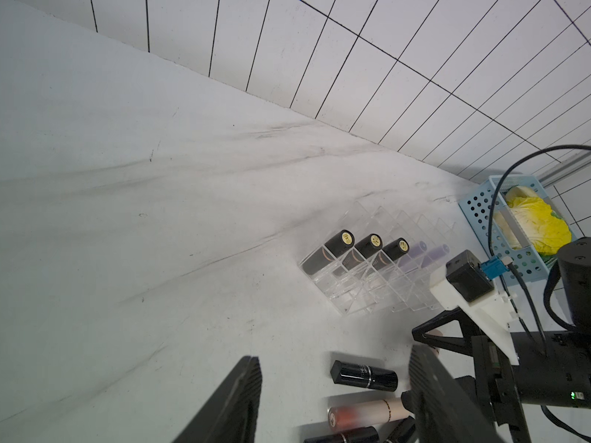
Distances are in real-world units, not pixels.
Operator: What's the straight distance from the spot at pixel 424,133 over to the spot at pixel 449,158?
Robot: 115 mm
Operator: Estimate the distance between the camera and the spot at pixel 288,210.
Robot: 331 mm
Operator: Which is at a greater distance from the camera, the spot at pixel 231,427 or the spot at pixel 139,366?
Robot: The spot at pixel 139,366
Operator: Give me the depth of the spot at pixel 449,158.
Robot: 561 mm
Operator: the spot at pixel 330,230 or the spot at pixel 546,249 nearer to camera
Robot: The spot at pixel 330,230
